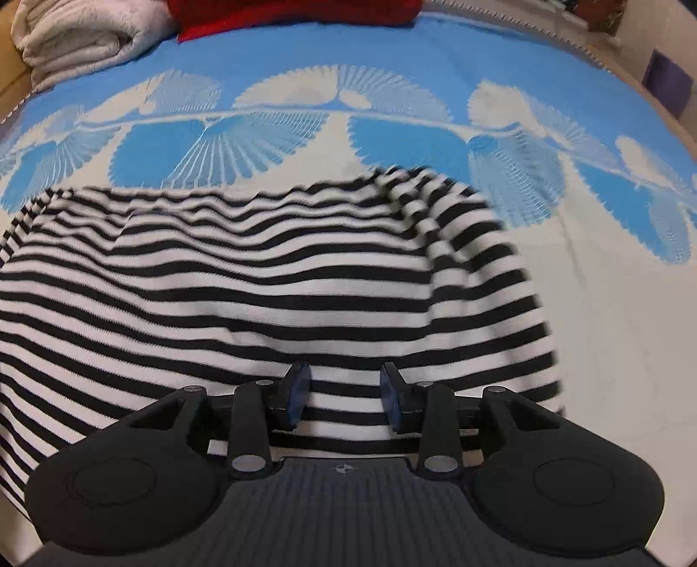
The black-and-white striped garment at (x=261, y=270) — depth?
17.3 centimeters.
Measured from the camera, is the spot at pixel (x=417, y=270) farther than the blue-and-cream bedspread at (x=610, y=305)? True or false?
False.
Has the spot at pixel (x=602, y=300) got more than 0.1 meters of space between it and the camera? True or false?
True.
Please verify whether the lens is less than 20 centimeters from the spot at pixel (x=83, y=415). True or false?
True.
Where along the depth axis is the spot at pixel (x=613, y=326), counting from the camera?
20.9 centimeters.
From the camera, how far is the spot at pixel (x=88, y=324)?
14.6 centimeters.
